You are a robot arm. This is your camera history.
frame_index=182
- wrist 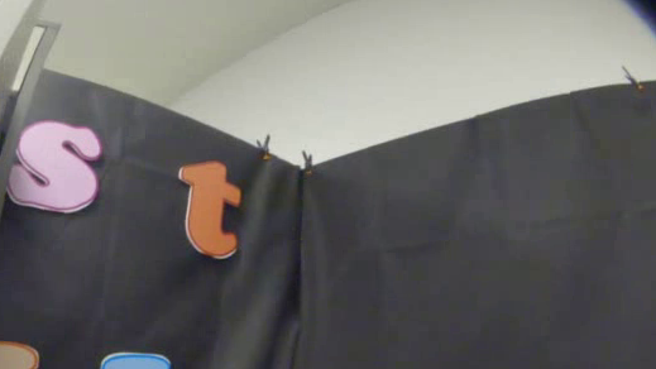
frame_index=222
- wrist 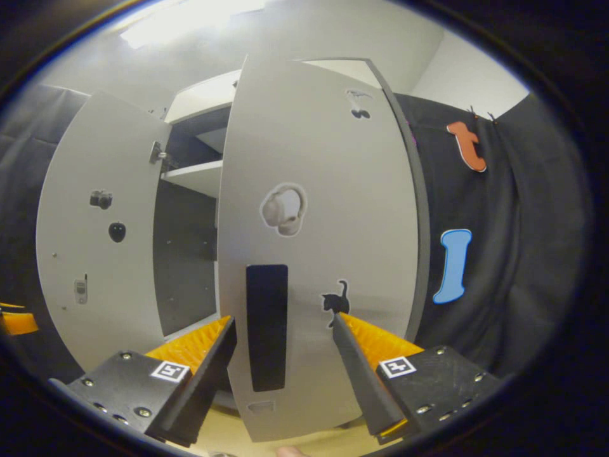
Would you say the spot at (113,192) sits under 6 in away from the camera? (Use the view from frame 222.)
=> no
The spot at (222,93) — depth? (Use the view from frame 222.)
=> 13.2 in, roughly.
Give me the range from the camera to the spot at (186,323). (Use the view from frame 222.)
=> Maybe 15.9 in.
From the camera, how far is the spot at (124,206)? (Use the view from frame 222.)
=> Its depth is about 10.4 in.
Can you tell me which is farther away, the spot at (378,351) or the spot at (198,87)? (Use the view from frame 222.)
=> The spot at (198,87) is deeper.
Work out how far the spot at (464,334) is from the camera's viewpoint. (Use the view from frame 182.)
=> Roughly 28.9 in from the viewpoint.
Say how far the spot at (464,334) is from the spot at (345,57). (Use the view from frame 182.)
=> It's about 46.8 in.
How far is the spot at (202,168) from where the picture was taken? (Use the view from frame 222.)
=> Roughly 13.6 in.
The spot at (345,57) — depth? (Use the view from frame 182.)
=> Close to 60.8 in.
